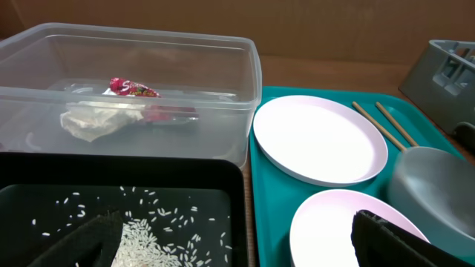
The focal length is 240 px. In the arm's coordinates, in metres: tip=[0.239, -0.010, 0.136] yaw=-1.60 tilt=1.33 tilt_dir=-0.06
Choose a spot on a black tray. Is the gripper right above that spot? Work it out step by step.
Black tray: pixel (200, 182)
Spot straight below the gripper: below the image
Error right in the image ≈ -0.029 m
Error up in the image ≈ 0.120 m
Image right, in the arm's axes = (cos(yaw), sin(yaw)) = (cos(-1.60), sin(-1.60)) = (-0.029, -1.000)
Image up, in the arm's axes = (-sin(yaw), cos(yaw)) = (1.000, -0.029)
Move = error right × image right + error up × image up = -0.029 × (-0.029, -1.000) + 0.120 × (1.000, -0.029) = (0.121, 0.026) m
New position = tip + move = (0.239, -0.010) + (0.121, 0.026) = (0.360, 0.016) m
Distance to move = √(0.121² + 0.026²) = 0.124 m
Lined up (within 0.02 m)? 0.124 ≥ 0.02, so no
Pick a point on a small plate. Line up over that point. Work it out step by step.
Small plate: pixel (322, 143)
Spot straight below the gripper: below the image
Error right in the image ≈ 0.136 m
Error up in the image ≈ 0.207 m
Image right, in the arm's axes = (cos(yaw), sin(yaw)) = (cos(-1.60), sin(-1.60)) = (-0.029, -1.000)
Image up, in the arm's axes = (-sin(yaw), cos(yaw)) = (1.000, -0.029)
Move = error right × image right + error up × image up = 0.136 × (-0.029, -1.000) + 0.207 × (1.000, -0.029) = (0.203, -0.142) m
New position = tip + move = (0.239, -0.010) + (0.203, -0.142) = (0.442, -0.152) m
Distance to move = √(0.203² + (-0.142)²) = 0.248 m
Lined up to begin with (within 0.02 m)? 0.248 ≥ 0.02, so no
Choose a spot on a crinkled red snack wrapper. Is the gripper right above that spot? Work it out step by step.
Crinkled red snack wrapper: pixel (124, 87)
Spot straight below the gripper: below the image
Error right in the image ≈ -0.150 m
Error up in the image ≈ 0.246 m
Image right, in the arm's axes = (cos(yaw), sin(yaw)) = (cos(-1.60), sin(-1.60)) = (-0.029, -1.000)
Image up, in the arm's axes = (-sin(yaw), cos(yaw)) = (1.000, -0.029)
Move = error right × image right + error up × image up = -0.150 × (-0.029, -1.000) + 0.246 × (1.000, -0.029) = (0.250, 0.143) m
New position = tip + move = (0.239, -0.010) + (0.250, 0.143) = (0.489, 0.133) m
Distance to move = √(0.250² + 0.143²) = 0.288 m
Lined up (within 0.02 m)? 0.288 ≥ 0.02, so no
